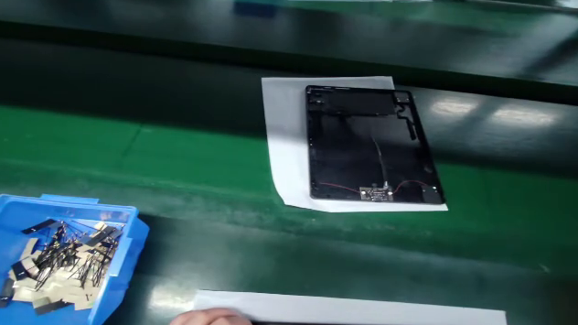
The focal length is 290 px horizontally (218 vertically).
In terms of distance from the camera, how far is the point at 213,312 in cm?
21.0

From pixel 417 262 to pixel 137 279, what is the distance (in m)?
0.282

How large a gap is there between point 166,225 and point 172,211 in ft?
0.070

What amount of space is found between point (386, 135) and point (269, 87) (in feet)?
0.622

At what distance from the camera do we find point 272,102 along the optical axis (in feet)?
1.393

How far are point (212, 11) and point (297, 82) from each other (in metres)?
0.414

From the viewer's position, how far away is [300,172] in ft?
1.167

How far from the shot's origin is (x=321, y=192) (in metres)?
0.345

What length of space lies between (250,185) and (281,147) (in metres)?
0.082

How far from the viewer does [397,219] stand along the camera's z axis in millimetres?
337

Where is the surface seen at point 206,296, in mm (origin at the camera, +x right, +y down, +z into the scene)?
(-75, 162, 244)

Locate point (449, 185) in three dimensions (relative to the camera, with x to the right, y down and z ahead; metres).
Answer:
(0.191, 0.038, 0.377)

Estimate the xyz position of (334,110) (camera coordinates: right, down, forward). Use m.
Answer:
(0.062, -0.097, 0.437)

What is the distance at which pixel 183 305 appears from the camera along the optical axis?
0.788 feet

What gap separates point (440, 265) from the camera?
306 millimetres

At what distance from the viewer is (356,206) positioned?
335mm

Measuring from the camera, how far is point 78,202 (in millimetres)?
225

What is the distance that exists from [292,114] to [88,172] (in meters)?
0.281
